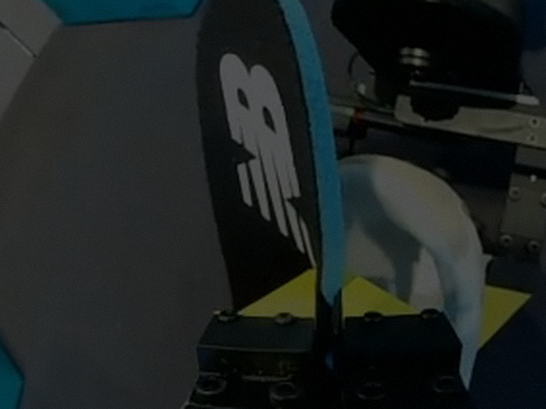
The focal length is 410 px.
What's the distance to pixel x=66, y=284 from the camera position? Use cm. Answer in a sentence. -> Pixel x=66, y=284 sits 33.1 centimetres from the camera.
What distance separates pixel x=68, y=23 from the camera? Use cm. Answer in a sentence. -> From where the picture was taken, pixel x=68, y=23 is about 53.2 centimetres away.
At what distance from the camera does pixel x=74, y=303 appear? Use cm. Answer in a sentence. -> The z-distance from the camera to pixel x=74, y=303 is 31.8 centimetres.
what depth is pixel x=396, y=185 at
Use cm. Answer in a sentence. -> The scene depth at pixel x=396, y=185 is 11.9 centimetres.
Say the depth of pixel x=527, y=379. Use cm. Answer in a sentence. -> The camera is separated from pixel x=527, y=379 by 16.8 centimetres.
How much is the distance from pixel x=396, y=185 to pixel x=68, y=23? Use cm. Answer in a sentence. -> A string stretched from pixel x=396, y=185 to pixel x=68, y=23 would measure 60.5 centimetres.
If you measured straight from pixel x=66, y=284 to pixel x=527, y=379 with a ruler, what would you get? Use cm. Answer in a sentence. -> The direct distance between pixel x=66, y=284 and pixel x=527, y=379 works out to 34.9 centimetres.
